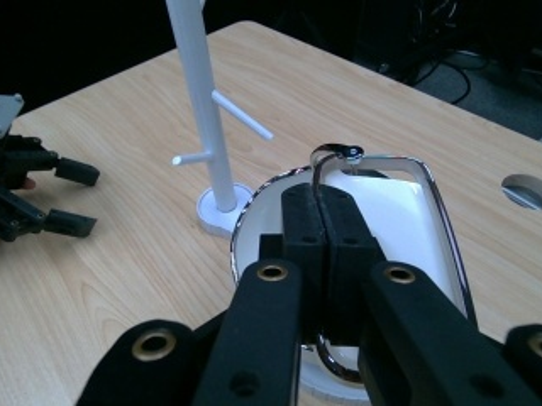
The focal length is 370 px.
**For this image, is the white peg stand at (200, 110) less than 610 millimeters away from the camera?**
Yep.

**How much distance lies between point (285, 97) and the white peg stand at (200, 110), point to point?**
247 millimeters.

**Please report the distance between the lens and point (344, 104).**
480 millimeters.

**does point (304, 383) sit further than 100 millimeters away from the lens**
Yep.

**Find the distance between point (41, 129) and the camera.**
494 millimeters.

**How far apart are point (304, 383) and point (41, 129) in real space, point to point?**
463 millimeters.

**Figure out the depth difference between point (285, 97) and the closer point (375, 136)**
67 millimeters.

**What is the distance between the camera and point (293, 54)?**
577 millimeters.

